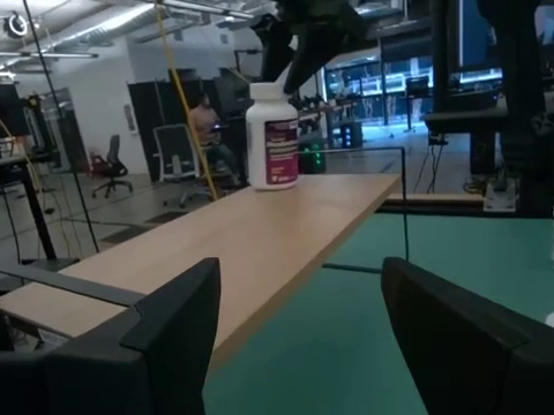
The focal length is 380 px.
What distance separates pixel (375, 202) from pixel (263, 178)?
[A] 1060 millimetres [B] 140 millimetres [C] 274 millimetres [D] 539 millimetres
[B]
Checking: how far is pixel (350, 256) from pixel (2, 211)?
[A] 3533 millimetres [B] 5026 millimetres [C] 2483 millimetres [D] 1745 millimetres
[A]
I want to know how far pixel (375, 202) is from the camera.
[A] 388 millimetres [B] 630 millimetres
[A]
